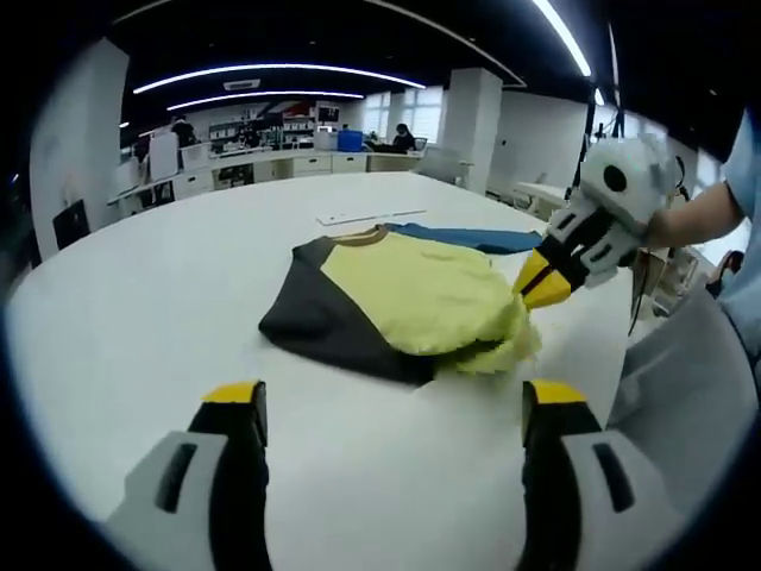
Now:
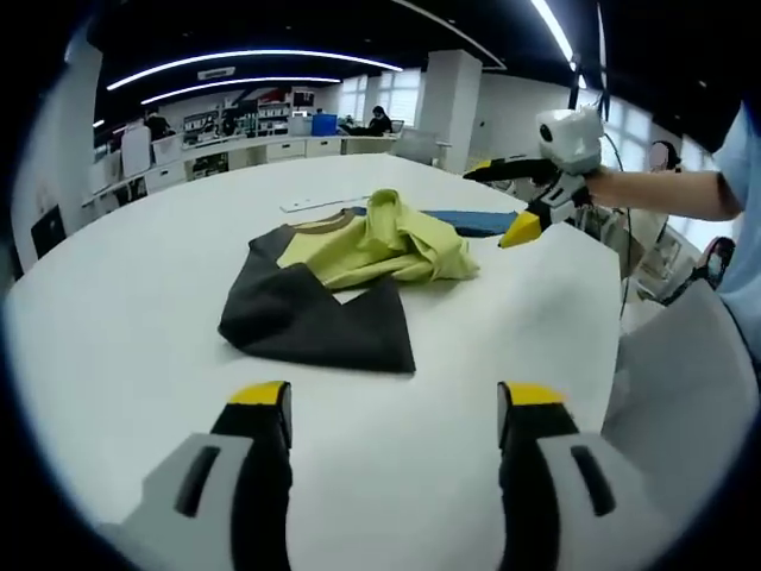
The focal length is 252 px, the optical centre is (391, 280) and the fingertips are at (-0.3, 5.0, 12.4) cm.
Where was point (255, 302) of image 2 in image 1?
[300, 305]
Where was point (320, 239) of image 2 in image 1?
[358, 251]
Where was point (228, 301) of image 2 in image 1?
[274, 303]
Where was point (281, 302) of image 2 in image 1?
[324, 307]
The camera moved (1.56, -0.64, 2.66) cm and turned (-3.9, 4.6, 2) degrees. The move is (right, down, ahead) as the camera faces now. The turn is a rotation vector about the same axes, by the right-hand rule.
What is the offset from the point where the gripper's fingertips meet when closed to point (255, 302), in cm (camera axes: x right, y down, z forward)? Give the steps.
Same point in image 1: (300, 305)
Lens distortion: too large to triangulate
Depth: about 21.2 cm
Right of the camera: about -12.9 cm
Down from the camera: about 2.1 cm
From the fingertips = (right, down, depth) - fingertips = (-12.9, 2.1, 21.2) - (-0.3, 5.0, 12.4) = (-12.6, -2.9, 8.8) cm
Between the fingers? no
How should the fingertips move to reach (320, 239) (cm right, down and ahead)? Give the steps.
Same point in image 1: (358, 251)
Lens distortion: too large to triangulate
Depth: about 34.9 cm
Right of the camera: about -10.3 cm
Down from the camera: about -5.9 cm
From the fingertips = (right, down, depth) - fingertips = (-10.3, -5.9, 34.9) - (-0.3, 5.0, 12.4) = (-10.0, -10.9, 22.5) cm
Between the fingers? no
